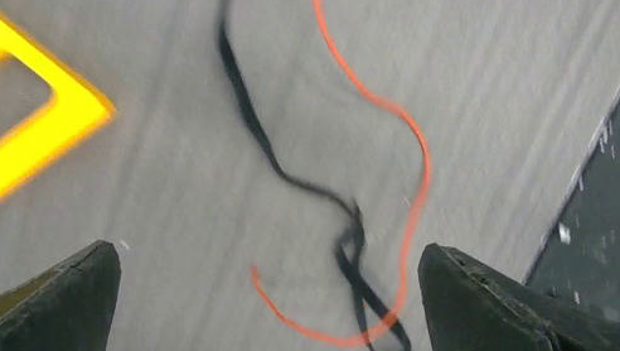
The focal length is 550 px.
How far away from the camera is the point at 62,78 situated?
26.5 centimetres

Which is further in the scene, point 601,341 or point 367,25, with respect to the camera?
point 367,25

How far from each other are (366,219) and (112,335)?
0.527 ft

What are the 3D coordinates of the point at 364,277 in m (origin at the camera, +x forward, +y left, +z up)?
(0.307, -0.030, -0.057)

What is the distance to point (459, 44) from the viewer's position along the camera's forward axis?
0.936ft

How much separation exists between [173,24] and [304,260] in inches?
5.67

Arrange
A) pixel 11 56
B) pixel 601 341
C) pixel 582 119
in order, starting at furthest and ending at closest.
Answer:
1. pixel 582 119
2. pixel 11 56
3. pixel 601 341

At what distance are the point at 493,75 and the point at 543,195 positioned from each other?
0.072 meters

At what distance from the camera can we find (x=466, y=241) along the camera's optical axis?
0.306m

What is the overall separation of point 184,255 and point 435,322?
193mm

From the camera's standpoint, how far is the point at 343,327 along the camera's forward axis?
313 mm

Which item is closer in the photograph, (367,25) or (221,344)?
(367,25)

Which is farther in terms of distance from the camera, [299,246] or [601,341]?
[299,246]

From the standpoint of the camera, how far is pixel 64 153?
0.942 feet

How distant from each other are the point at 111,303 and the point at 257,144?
161mm

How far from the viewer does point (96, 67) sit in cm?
27.9

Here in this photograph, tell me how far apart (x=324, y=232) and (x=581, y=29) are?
0.558 feet

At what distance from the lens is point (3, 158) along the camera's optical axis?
27.1 cm

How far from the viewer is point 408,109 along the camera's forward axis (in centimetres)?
29.0

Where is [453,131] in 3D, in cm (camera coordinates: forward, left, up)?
(29.4, -7.6, 2.3)

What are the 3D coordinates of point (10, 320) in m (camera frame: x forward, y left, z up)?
(0.087, 0.050, -0.024)

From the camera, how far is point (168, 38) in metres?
0.278

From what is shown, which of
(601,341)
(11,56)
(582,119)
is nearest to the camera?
(601,341)
